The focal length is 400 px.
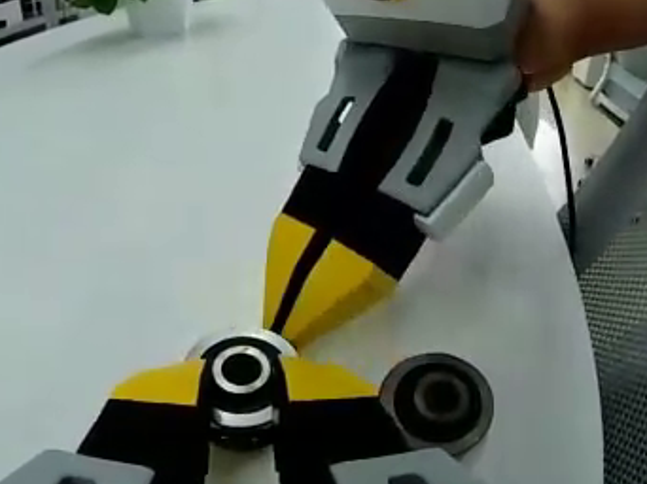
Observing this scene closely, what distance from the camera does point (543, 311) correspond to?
0.592ft

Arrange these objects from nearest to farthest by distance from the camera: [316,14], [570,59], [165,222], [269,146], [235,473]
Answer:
[235,473]
[570,59]
[165,222]
[269,146]
[316,14]

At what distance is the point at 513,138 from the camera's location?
337 millimetres

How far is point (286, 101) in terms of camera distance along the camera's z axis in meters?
0.373

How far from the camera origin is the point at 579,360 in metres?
0.156

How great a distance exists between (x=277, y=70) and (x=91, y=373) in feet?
1.370

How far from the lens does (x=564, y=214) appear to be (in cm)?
25.6

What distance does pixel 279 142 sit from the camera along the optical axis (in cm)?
30.1

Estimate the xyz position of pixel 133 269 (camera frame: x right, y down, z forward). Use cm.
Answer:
(-9.4, 1.6, 18.5)

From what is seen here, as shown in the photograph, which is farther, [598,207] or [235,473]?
[598,207]

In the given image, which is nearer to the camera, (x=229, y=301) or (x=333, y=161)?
(x=333, y=161)

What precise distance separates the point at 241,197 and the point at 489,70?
0.536 feet

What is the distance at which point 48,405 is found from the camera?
12.1 centimetres

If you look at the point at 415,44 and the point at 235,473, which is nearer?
the point at 235,473

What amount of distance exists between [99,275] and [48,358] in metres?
0.055

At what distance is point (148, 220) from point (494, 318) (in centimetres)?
19.3

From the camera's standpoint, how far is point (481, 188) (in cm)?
12.9

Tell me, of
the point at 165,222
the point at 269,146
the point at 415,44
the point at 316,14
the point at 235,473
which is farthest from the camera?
the point at 316,14

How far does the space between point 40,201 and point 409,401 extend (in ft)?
0.818

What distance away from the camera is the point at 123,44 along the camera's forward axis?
24.00 inches

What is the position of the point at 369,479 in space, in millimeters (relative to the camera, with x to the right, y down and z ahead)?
(10, 42, 62)

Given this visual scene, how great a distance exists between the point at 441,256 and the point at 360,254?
9.0 cm

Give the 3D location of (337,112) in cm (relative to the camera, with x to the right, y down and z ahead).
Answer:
(0.7, -5.3, 16.1)
